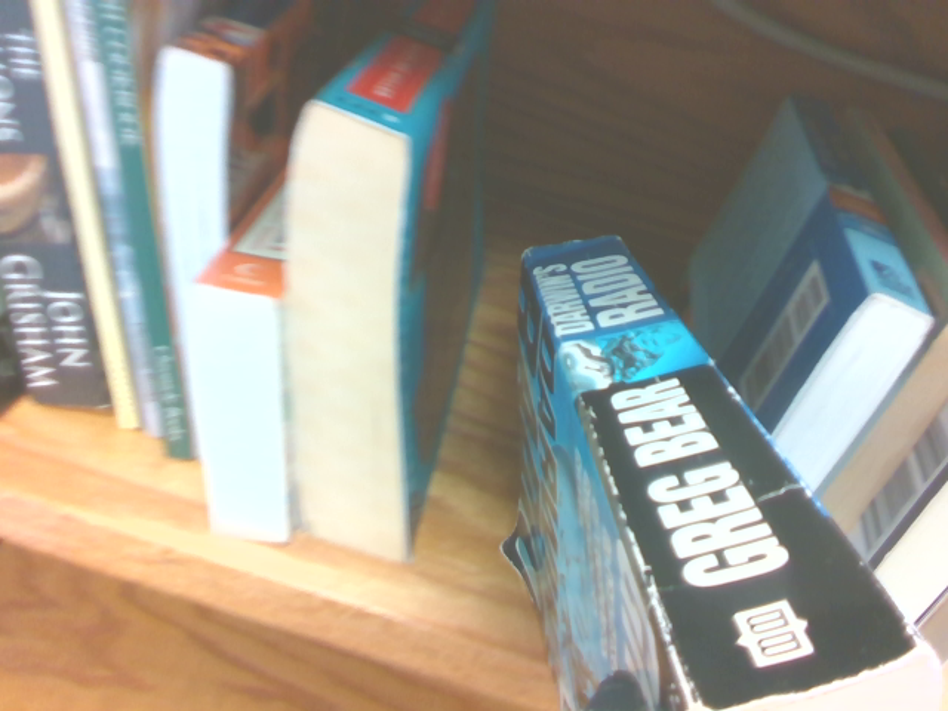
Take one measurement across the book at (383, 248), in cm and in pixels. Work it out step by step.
Real size ≈ 15.8 cm
Edge pixels: (371, 553), (392, 32)
Size in the image = sqrt((392 - 371)^2 + (553 - 32)^2) = 521 px
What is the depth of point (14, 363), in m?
0.283
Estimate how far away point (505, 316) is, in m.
0.410
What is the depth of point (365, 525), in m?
0.273
